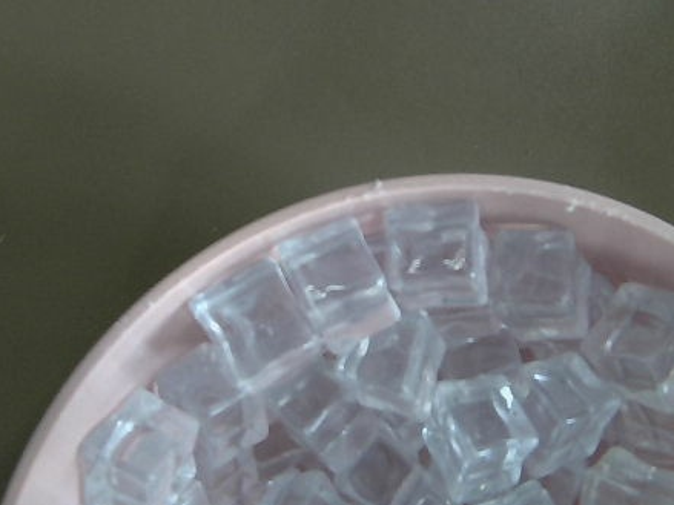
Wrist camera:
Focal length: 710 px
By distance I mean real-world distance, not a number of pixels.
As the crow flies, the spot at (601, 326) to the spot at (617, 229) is 3.4 centimeters.
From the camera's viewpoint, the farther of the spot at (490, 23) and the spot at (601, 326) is the spot at (490, 23).
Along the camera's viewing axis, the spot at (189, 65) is 24.5 centimeters out.
